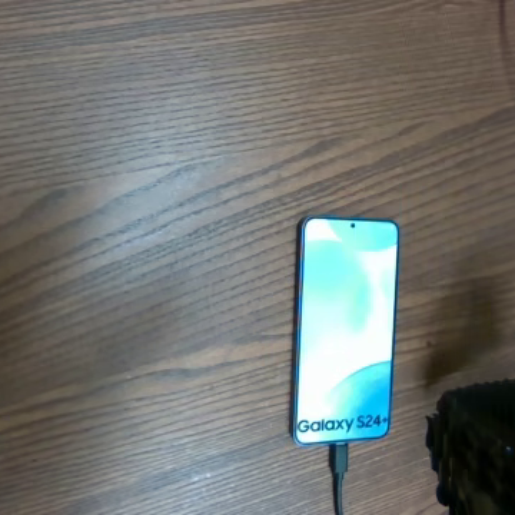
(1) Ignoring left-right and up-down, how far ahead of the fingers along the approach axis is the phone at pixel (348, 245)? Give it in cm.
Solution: 22.2 cm from the fingertips.
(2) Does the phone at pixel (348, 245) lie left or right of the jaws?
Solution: Confirmed: right.
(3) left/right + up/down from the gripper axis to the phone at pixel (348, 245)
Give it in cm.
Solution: It's 9.1 cm right and 6.1 cm down.
